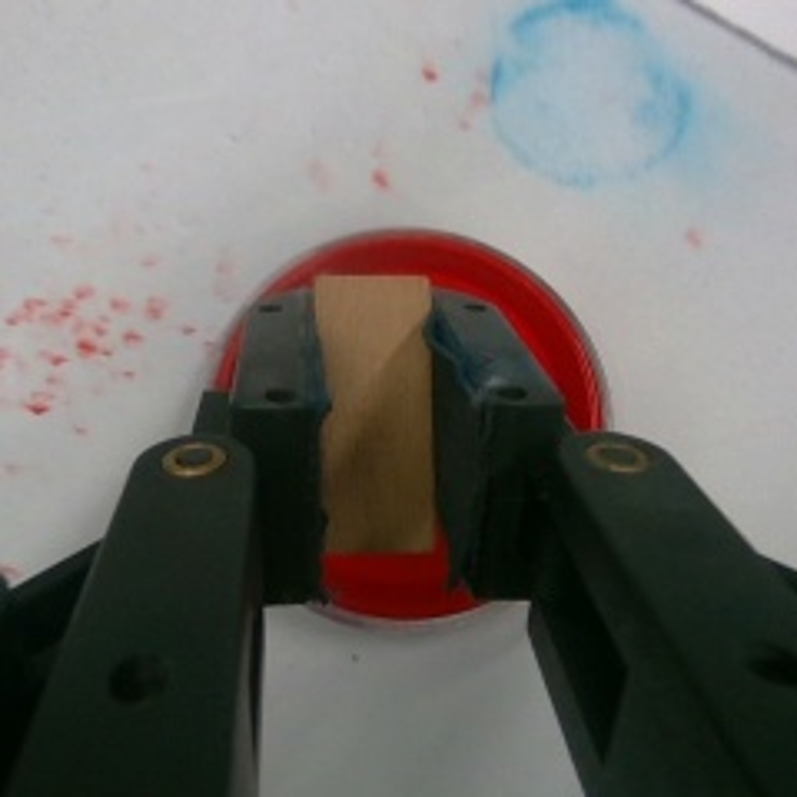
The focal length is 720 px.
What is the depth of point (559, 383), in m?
0.142
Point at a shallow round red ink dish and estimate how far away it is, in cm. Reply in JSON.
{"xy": [380, 586], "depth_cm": 13.5}
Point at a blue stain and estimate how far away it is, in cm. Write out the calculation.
Location: (589, 97)
Opposite edges: (493, 94), (689, 94)
Apparent size = 689 − 493 = 196 px
Actual size ≈ 4.5 cm
Depth = focal length × actual size ÷ apparent size = 720 × 4.5 ÷ 196 = 16.5 cm
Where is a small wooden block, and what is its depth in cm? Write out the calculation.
Location: (370, 307)
Opposite edges: (373, 276), (378, 548)
Apparent size = √((378 − 373)² + (548 − 276)²) = 272 px
Actual size ≈ 3.8 cm
Depth = focal length × actual size ÷ apparent size = 720 × 3.8 ÷ 272 = 10.1 cm
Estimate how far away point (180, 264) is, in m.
0.165
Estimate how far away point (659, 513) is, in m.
0.069
